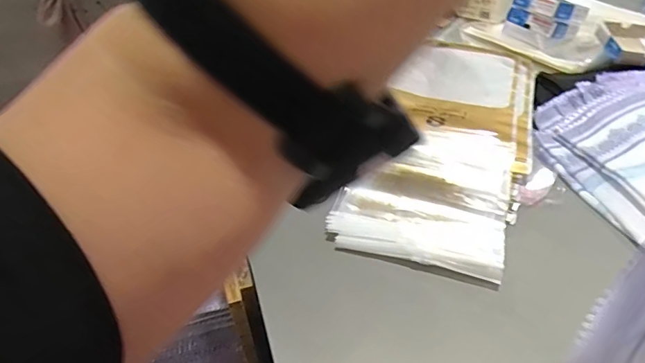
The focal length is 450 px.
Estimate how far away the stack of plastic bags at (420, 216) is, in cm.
61.7
